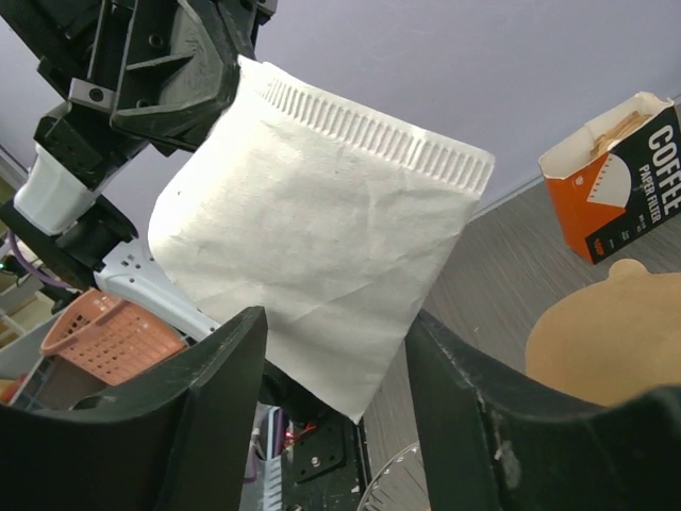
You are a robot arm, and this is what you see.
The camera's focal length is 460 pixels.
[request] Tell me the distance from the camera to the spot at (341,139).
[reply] Approx. 12.8 cm.
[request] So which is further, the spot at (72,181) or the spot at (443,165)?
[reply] The spot at (72,181).
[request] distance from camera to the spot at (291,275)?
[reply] Approx. 14.3 cm.
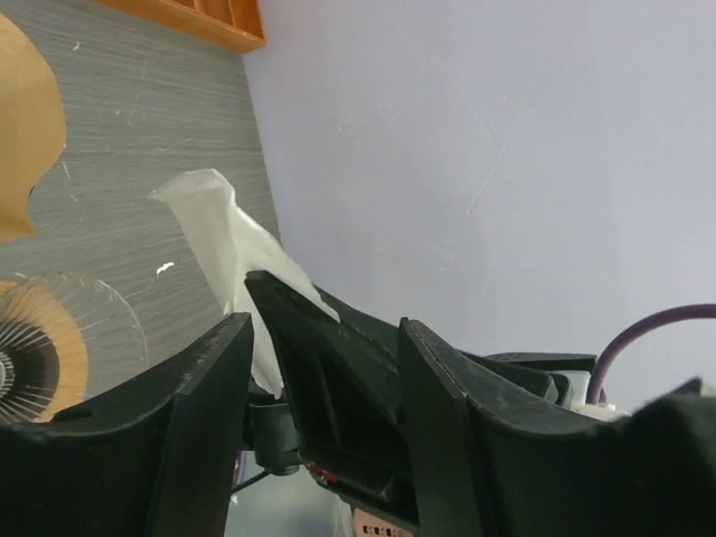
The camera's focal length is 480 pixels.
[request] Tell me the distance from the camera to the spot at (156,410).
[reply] Approx. 7.3 cm.
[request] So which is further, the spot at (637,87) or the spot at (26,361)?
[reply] The spot at (637,87).
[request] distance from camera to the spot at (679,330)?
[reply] Approx. 68.0 cm.
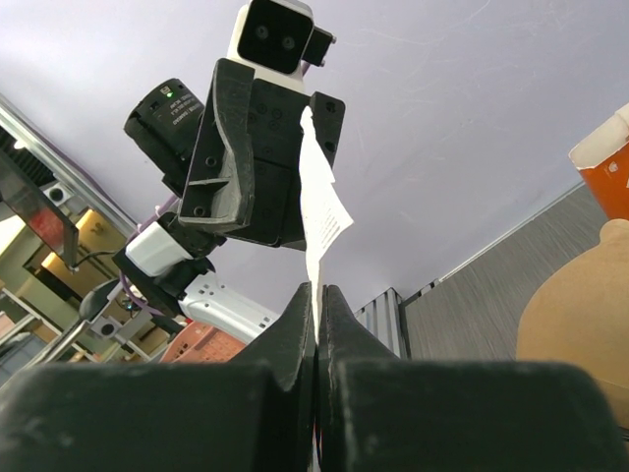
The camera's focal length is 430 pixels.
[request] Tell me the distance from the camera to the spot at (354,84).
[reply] Approx. 70.5 cm.
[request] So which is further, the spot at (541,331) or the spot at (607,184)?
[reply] The spot at (607,184).
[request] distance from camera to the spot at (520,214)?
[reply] Approx. 76.3 cm.
